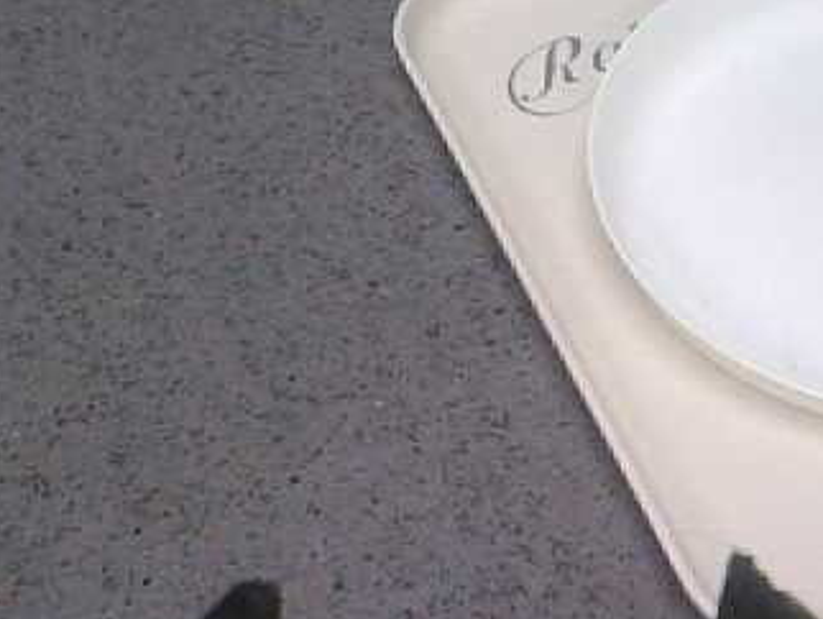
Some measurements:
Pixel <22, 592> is 0.000 m above the tabletop.
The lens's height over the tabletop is 0.275 m.
